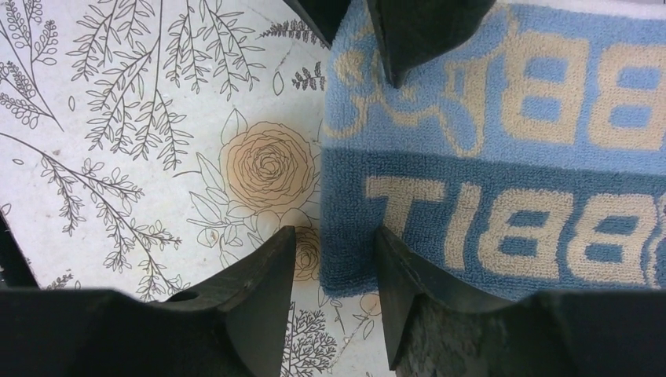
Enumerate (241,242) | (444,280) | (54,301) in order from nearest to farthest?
(54,301), (444,280), (241,242)

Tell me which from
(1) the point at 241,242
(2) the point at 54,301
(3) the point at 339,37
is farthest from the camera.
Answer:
(1) the point at 241,242

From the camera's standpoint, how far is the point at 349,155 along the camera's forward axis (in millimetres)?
140

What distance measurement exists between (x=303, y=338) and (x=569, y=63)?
0.167 m

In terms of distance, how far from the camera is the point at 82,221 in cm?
14.6

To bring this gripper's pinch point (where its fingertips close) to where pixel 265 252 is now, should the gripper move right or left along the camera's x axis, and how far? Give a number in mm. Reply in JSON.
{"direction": "left", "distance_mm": 22}

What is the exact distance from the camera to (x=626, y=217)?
0.476 feet

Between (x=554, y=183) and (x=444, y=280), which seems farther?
(x=554, y=183)

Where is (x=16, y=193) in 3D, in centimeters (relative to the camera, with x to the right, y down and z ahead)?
(-13.5, 0.0, 14.2)

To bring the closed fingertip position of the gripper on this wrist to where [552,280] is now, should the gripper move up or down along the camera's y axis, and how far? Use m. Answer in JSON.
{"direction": "down", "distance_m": 0.021}

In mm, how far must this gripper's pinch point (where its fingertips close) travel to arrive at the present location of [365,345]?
63

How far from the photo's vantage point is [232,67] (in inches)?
5.52

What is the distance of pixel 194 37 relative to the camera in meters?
0.137

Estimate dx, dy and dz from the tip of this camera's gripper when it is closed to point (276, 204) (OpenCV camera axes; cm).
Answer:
(-2.5, -1.2, 0.2)

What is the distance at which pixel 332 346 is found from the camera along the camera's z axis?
16.6 centimetres

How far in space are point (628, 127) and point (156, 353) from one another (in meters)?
0.181

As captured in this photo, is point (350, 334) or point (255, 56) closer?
point (255, 56)

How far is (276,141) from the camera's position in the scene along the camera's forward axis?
0.481 ft

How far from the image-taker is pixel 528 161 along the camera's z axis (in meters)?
0.141

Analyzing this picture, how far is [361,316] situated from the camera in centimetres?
16.4

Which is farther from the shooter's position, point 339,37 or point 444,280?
point 339,37

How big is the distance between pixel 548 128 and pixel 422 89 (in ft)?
0.181

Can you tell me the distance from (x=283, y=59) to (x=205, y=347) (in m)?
0.119

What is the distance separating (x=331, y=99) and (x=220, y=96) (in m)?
0.047

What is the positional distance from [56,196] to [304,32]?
0.126 m

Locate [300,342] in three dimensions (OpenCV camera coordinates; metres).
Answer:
(-0.017, 0.072, 0.164)

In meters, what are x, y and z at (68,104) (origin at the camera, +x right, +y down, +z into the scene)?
(-0.109, -0.036, 0.138)
